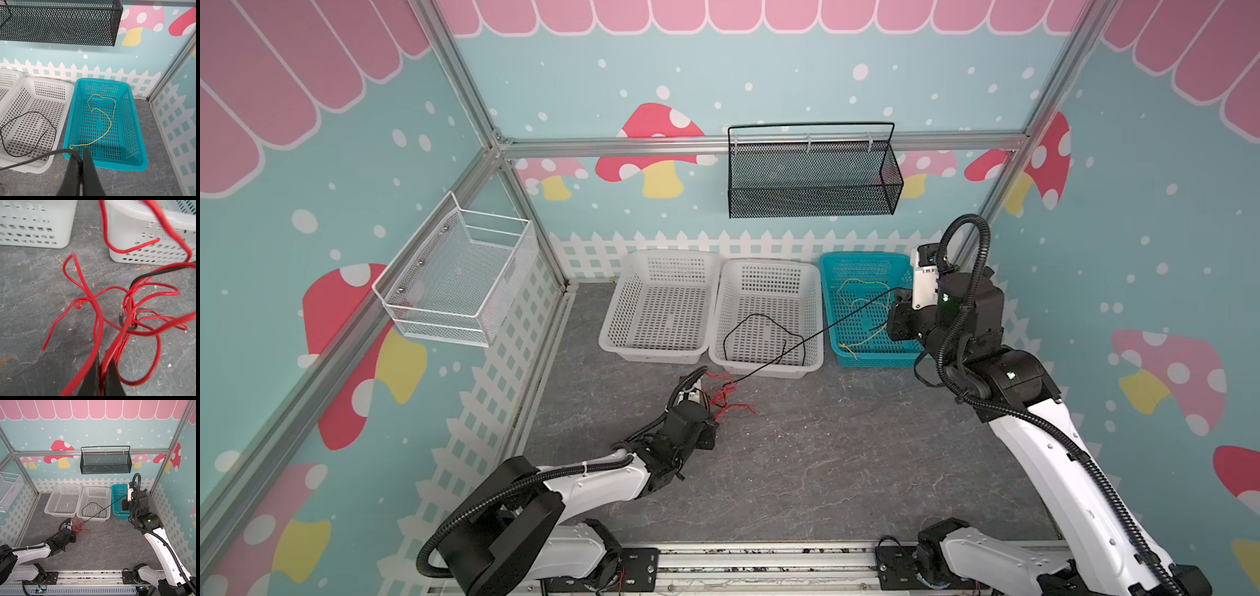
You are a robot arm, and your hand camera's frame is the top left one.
dist pixel 117,69 to the teal basket seen at 137,129: 29.2 cm
dist pixel 169,143 to pixel 27,171: 59.2 cm
dist pixel 162,145 to pixel 177,138: 6.8 cm
dist pixel 3,86 to pixel 29,85: 19.3 cm
